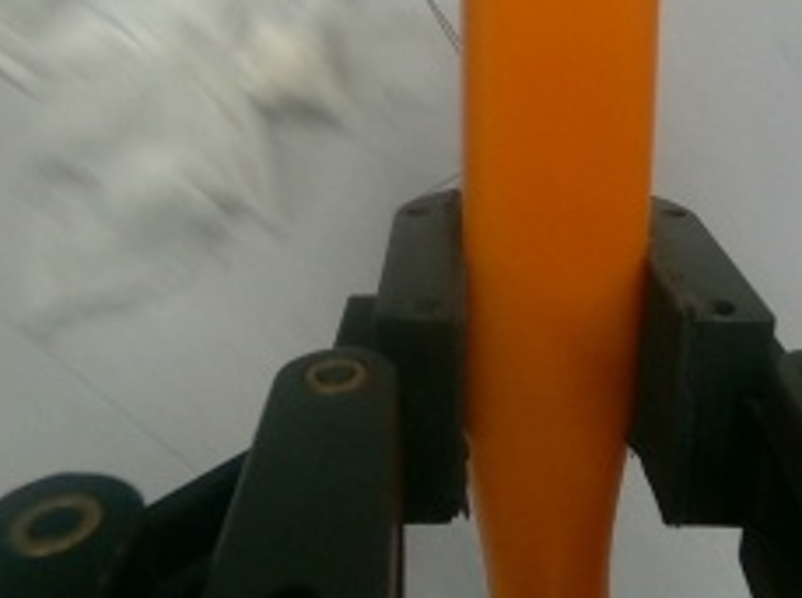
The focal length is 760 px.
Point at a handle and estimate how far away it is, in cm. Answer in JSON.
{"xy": [558, 145], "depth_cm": 8.4}
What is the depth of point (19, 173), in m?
0.214
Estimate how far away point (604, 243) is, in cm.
8.6
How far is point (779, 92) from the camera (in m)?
0.206
